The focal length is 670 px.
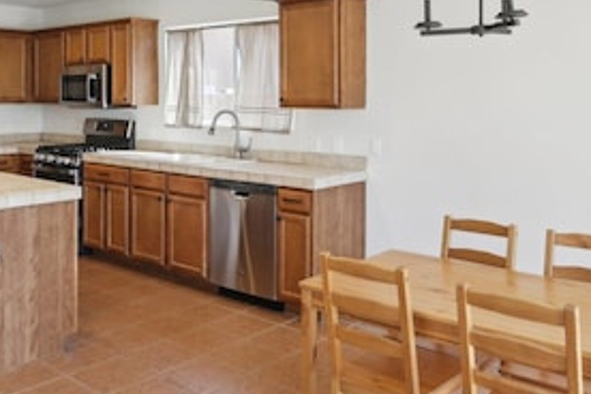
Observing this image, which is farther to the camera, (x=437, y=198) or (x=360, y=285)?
(x=437, y=198)

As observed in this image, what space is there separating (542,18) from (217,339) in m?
2.65

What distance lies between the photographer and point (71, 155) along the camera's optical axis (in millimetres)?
5868

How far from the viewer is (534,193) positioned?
405 centimetres

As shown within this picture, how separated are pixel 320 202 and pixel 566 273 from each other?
1.66 m

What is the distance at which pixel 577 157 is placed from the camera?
3885mm

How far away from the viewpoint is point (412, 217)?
4.58 metres

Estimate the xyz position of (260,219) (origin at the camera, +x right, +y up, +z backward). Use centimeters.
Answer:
(-26, -14, -462)

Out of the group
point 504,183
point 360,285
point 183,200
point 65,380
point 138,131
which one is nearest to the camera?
point 360,285

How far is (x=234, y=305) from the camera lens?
480cm

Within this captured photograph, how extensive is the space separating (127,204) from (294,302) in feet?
5.73

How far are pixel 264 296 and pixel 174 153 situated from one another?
1.82 meters

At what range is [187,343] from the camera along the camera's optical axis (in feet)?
13.2

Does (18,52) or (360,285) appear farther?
(18,52)

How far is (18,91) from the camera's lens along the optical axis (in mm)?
6731

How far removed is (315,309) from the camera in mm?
2699

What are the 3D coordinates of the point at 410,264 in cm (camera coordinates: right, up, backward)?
(48, -28, -306)

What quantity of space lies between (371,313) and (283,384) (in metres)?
1.28

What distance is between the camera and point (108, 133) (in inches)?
256

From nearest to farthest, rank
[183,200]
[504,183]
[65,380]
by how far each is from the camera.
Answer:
1. [65,380]
2. [504,183]
3. [183,200]

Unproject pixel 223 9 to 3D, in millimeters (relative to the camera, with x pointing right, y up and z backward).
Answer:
(-605, 1567, -5408)

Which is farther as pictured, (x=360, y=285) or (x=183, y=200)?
(x=183, y=200)

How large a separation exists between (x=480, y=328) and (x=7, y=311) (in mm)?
2435
